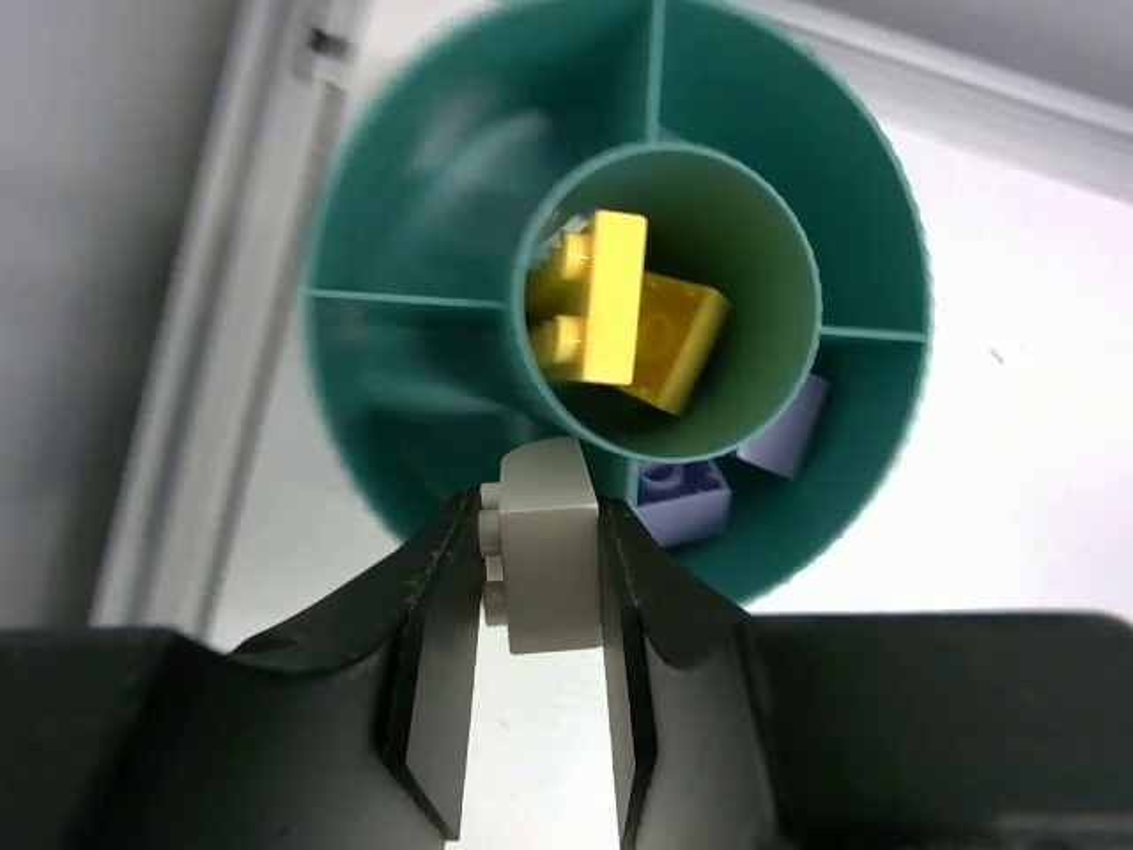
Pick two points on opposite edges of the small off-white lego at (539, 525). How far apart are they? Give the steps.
Actual size: about 4.2 cm
Endpoints: (534, 443), (548, 652)
Apparent size = sqrt((548 - 534)^2 + (652 - 443)^2) = 209 px
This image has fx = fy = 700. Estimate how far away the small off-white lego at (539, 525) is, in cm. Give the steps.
Distance from the camera = focal length * actual size / apparent size = 700 * 4.2 / 209 = 14.1 cm
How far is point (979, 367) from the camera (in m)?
0.275
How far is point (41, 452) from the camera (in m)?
0.276
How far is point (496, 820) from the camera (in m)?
0.248
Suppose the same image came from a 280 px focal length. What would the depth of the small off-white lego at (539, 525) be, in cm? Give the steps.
Distance from the camera = focal length * actual size / apparent size = 280 * 4.2 / 209 = 5.6 cm
